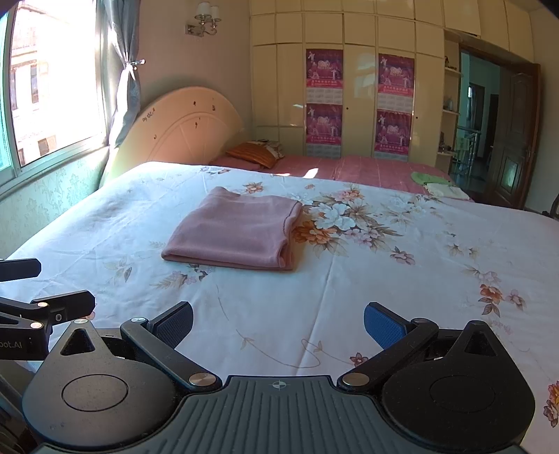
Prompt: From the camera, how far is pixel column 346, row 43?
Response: 78.5 inches.

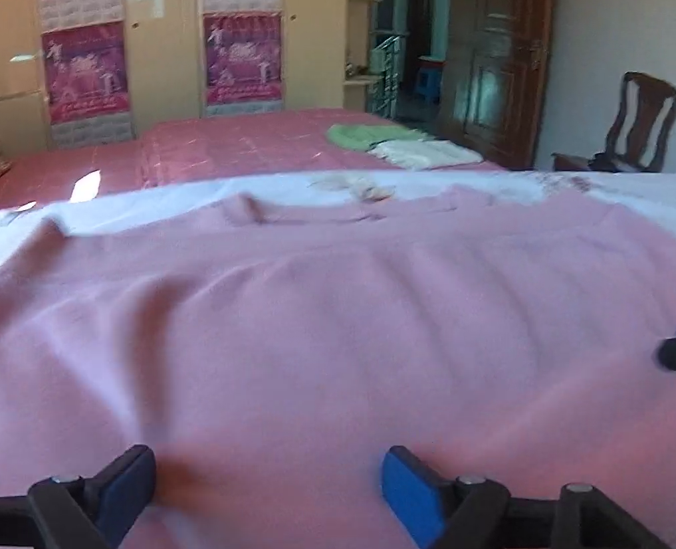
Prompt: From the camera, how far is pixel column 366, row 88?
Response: 114.3 inches.

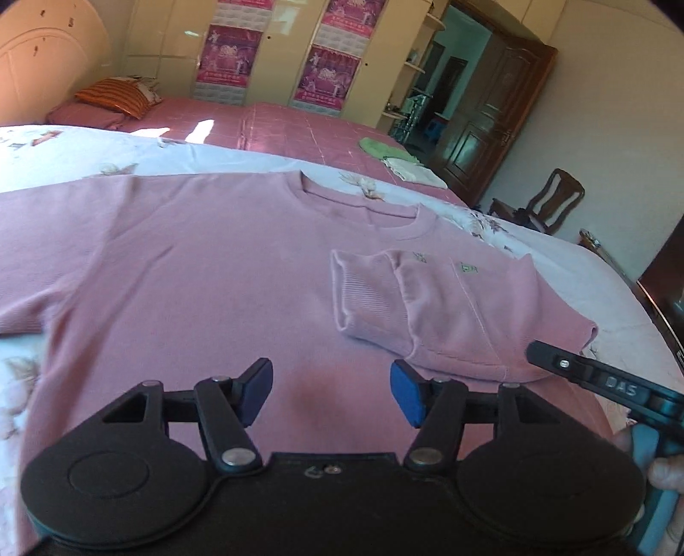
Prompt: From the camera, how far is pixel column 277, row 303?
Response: 8.2 inches.

